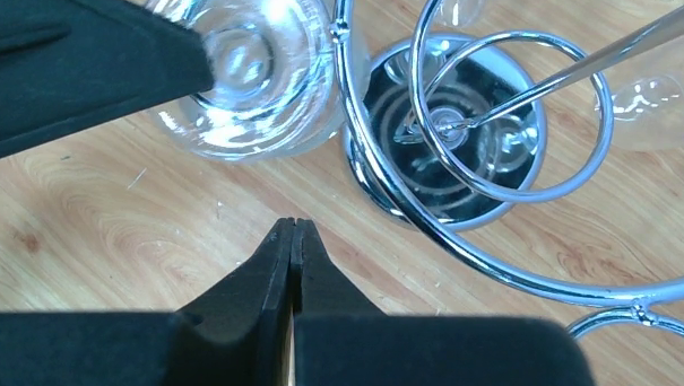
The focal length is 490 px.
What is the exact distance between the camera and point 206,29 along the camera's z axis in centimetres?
13.4

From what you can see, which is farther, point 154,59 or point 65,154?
point 65,154

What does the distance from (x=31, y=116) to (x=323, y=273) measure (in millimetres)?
78

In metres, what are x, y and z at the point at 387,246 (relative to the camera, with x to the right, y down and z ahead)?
(0.033, 0.040, 0.368)

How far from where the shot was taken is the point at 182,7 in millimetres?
133

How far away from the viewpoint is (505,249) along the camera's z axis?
364 millimetres

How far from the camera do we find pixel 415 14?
1.198 ft

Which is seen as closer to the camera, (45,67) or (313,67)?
(45,67)

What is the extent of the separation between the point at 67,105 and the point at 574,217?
344mm

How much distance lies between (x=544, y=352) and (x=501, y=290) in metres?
0.35

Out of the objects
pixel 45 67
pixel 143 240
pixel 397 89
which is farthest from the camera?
pixel 143 240

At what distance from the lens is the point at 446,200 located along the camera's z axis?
0.35 meters

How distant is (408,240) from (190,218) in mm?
169

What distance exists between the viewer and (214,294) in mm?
90

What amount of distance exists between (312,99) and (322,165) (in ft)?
0.78

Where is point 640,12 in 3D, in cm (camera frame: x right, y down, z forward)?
(21.7, -13.1, 35.6)

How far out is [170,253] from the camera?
0.38 m

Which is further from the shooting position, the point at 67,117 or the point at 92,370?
the point at 67,117

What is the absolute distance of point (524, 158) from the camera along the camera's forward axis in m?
0.35

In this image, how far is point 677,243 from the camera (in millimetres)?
358

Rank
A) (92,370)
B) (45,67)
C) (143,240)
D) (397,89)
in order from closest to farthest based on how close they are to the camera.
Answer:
1. (92,370)
2. (45,67)
3. (397,89)
4. (143,240)

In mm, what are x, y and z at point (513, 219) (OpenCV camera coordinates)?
(125, 19, 363)

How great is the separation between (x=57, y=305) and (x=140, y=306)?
0.233 feet
